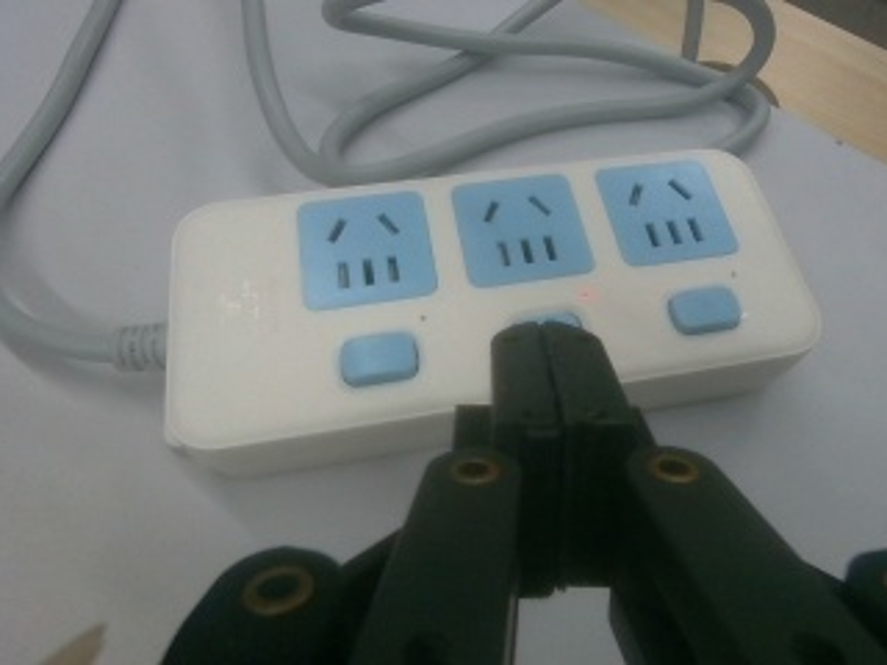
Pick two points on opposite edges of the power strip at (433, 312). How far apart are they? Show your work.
True size ≈ 16.5 cm
Edge pixels: (167, 346), (797, 267)
Size in pixels = √((797 - 167)² + (346 - 267)²) = 635 px
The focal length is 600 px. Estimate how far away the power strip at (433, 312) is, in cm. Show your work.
Distance = focal length × true size / size in pixels = 600 × 16.5 / 635 = 15.6 cm
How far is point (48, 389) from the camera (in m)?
0.167
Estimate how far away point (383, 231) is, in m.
0.161
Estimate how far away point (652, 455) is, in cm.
7.3
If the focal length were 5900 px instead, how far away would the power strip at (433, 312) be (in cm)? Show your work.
Distance = focal length × true size / size in pixels = 5900 × 16.5 / 635 = 153.3 cm
